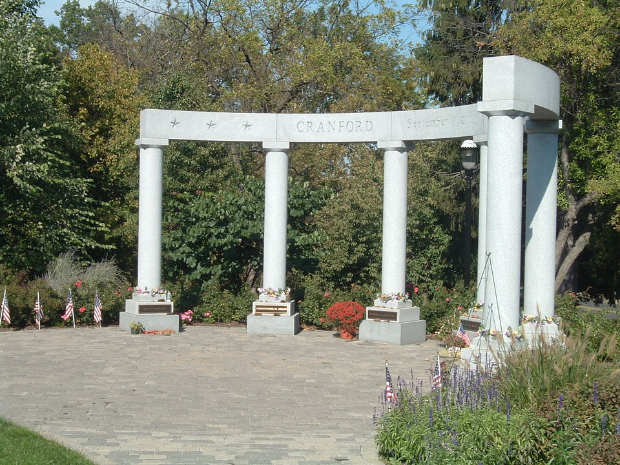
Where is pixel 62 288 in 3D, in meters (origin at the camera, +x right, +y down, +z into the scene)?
(-6.66, 1.50, 19.64)

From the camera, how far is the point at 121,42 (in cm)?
3894

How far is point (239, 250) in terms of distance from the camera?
73.9 feet

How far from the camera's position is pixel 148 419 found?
9.93 metres

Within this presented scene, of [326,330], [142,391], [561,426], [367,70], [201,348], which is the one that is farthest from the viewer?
[367,70]

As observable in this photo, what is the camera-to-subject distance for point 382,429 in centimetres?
829

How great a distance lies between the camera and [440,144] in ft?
95.9

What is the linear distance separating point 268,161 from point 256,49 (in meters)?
14.3

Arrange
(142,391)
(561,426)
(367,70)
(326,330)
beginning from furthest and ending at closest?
(367,70)
(326,330)
(142,391)
(561,426)

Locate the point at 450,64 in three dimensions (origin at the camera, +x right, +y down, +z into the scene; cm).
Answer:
(552, -661, 2869)

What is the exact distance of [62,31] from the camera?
4278 cm

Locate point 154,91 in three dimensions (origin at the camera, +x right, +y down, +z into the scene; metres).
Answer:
(-6.11, -5.52, 28.59)

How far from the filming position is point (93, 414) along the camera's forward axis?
33.3ft

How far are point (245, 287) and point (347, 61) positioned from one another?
13665 millimetres

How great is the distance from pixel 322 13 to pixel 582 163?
14.9 metres

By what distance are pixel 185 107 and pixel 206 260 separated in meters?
5.68

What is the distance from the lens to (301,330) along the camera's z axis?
1912 cm

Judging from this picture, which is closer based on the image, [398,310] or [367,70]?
[398,310]

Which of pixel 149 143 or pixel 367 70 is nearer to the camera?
pixel 149 143

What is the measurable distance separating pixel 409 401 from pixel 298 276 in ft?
46.0

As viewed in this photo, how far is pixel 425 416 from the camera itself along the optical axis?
7.86 m

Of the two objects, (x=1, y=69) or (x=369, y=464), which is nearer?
(x=369, y=464)

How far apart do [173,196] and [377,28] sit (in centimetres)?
1486
